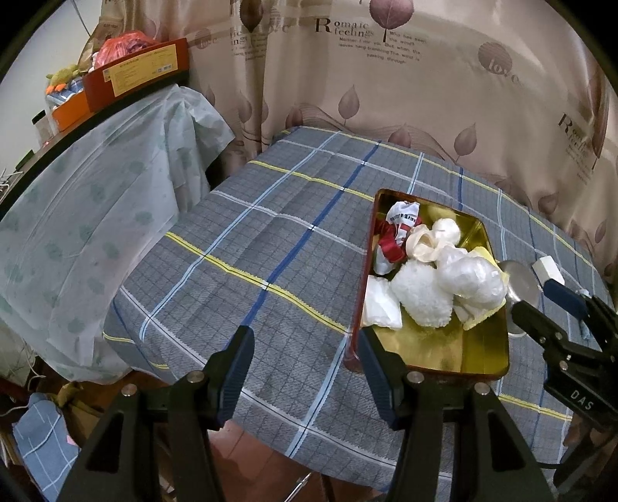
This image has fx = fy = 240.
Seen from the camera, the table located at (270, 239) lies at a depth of 31.0 centimetres.
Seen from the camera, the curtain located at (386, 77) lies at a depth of 38.0 centimetres.
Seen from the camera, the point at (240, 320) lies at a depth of 24.3 centimetres.
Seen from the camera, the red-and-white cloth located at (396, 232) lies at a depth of 24.0 centimetres.
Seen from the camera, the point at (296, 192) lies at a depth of 37.4 centimetres.
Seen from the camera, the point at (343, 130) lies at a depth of 53.7 centimetres.
